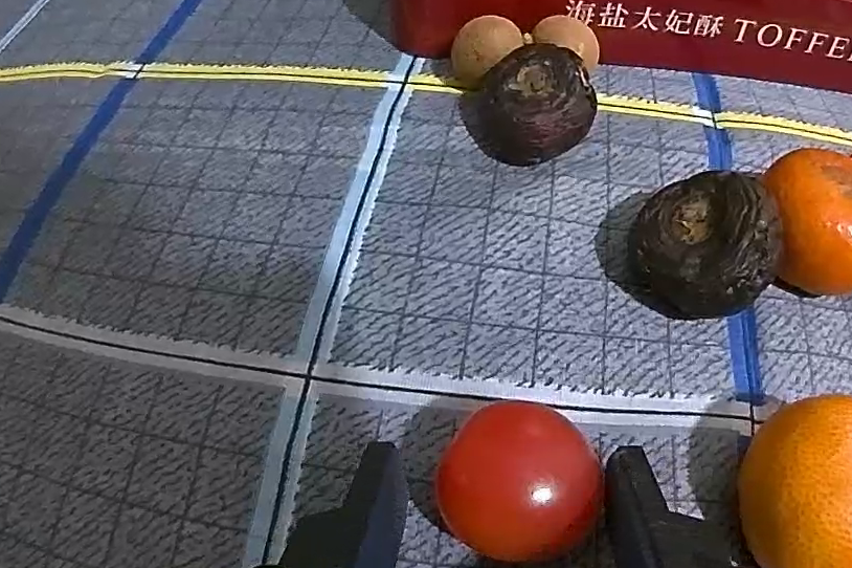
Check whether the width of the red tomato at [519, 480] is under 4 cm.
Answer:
yes
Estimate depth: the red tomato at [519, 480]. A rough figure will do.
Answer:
The camera depth at the red tomato at [519, 480] is 11 cm.
